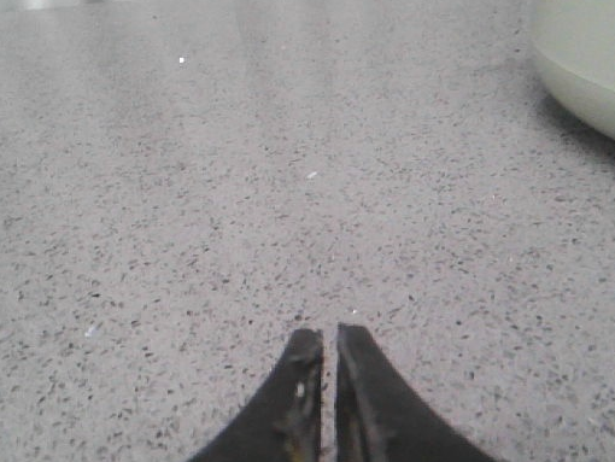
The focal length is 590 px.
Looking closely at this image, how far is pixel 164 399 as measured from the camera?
17.3cm

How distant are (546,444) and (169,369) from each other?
108 mm

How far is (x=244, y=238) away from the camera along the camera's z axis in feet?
0.78

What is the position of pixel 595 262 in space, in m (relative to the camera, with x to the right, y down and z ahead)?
(0.100, 0.011, 0.205)

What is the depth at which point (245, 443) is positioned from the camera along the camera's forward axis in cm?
7.1

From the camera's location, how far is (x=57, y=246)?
0.24 meters

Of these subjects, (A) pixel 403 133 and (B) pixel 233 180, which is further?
(A) pixel 403 133

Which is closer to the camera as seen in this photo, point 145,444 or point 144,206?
point 145,444

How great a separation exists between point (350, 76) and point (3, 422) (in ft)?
0.92

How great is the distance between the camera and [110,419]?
0.17 m

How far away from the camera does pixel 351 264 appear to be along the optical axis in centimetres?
21.6

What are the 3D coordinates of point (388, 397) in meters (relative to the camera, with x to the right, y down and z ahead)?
(0.012, 0.024, 0.084)

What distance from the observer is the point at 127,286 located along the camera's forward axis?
219 millimetres

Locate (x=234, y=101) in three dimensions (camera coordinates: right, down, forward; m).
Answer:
(-0.044, -0.078, 0.361)

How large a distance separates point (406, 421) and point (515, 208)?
7.00 inches

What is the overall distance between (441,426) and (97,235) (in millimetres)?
202

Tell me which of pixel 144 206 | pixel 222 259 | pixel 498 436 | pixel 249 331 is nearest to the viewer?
pixel 498 436

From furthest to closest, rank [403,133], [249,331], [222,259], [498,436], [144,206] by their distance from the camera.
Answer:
[403,133], [144,206], [222,259], [249,331], [498,436]

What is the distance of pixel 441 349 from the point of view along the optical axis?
0.587 ft

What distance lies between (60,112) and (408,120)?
21.0 cm

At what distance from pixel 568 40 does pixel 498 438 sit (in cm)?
17.5

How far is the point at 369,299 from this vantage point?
20.0 centimetres

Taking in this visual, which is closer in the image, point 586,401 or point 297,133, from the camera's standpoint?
point 586,401
